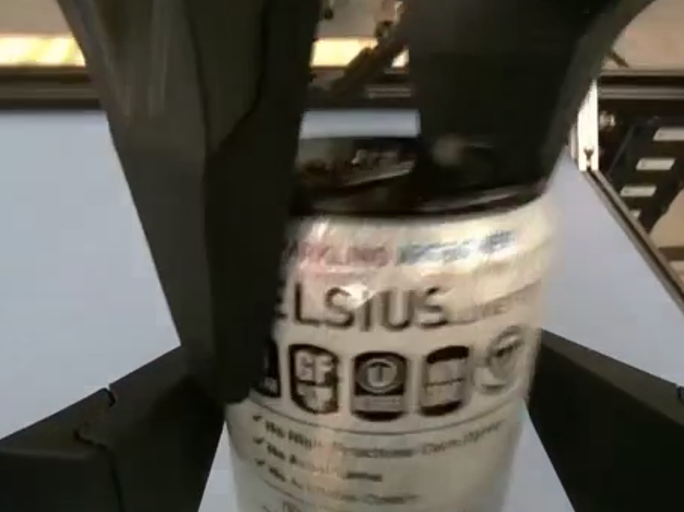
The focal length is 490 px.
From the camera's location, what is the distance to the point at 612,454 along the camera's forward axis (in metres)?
0.075

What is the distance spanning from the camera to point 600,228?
1.529ft

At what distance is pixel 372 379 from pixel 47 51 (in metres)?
0.655

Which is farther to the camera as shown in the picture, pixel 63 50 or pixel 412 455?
pixel 63 50

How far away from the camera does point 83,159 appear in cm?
47.4

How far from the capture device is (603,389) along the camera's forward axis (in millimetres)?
77

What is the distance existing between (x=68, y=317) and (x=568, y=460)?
0.351m

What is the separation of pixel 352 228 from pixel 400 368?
0.021m

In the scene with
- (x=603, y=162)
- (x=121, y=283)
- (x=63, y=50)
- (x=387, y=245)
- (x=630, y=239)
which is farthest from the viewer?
(x=603, y=162)

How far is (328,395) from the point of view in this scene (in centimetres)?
7.1

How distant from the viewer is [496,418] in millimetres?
78

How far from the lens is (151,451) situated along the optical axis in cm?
6.8

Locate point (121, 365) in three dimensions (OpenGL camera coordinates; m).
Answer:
(-0.150, -0.074, -0.323)

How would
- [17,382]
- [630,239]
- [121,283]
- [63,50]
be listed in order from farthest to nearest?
[63,50] > [630,239] > [121,283] > [17,382]

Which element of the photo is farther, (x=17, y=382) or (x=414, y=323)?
(x=17, y=382)

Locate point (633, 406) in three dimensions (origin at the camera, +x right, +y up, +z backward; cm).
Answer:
(4.2, -2.2, -7.1)

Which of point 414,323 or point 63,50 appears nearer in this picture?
point 414,323

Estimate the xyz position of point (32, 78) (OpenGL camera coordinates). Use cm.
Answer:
(-33.5, 19.2, -51.5)

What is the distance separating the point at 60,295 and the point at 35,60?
0.339 m

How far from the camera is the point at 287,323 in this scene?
0.069 m

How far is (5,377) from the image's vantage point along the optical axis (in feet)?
1.008

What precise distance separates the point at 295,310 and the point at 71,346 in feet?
1.060
